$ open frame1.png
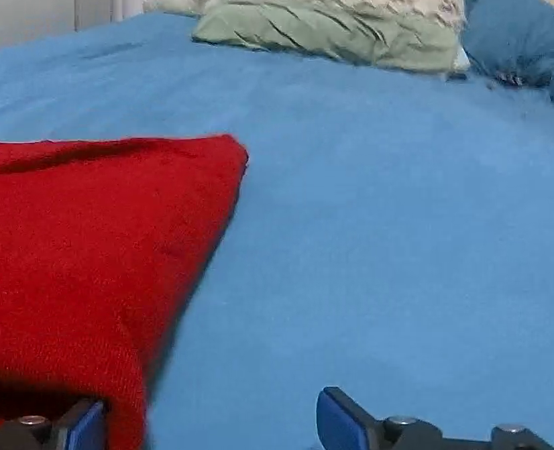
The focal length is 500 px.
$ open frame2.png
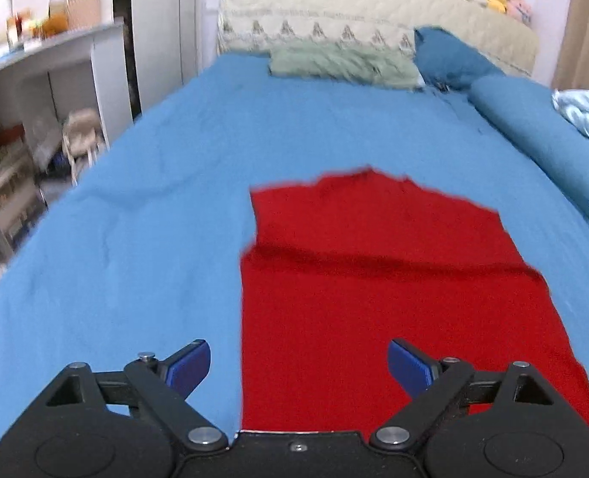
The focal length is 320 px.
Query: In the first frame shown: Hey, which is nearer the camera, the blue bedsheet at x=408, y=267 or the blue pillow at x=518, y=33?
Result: The blue bedsheet
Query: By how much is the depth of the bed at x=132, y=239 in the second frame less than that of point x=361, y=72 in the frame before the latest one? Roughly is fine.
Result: 59 centimeters
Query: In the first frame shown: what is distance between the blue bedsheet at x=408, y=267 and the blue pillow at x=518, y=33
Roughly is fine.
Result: 120 centimeters
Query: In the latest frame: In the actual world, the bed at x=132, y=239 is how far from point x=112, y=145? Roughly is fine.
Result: 33 centimeters
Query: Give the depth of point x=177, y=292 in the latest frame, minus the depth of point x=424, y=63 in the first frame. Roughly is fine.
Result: -70 centimeters
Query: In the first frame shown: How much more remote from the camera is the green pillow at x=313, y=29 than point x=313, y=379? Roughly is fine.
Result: 87 centimeters
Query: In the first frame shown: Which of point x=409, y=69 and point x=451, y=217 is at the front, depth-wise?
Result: Point x=451, y=217
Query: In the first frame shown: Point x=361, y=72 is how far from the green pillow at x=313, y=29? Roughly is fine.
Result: 16 centimeters
